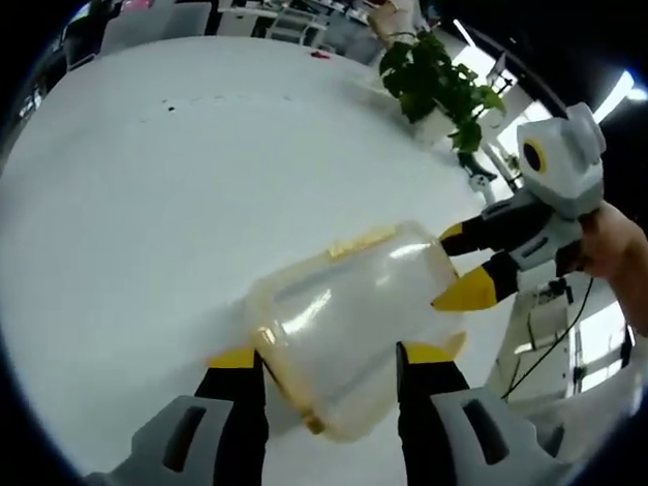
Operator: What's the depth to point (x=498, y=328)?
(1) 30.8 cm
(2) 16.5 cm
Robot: 1
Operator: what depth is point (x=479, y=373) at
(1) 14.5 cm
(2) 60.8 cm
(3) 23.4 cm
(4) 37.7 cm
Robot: 3
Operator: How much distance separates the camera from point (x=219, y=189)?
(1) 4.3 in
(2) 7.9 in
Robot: 2
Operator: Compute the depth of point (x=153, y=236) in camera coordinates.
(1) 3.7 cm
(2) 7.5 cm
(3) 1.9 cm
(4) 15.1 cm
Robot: 4
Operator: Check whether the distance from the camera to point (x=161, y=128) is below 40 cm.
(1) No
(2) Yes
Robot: 2
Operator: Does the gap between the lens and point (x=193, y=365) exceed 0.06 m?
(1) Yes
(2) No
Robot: 1
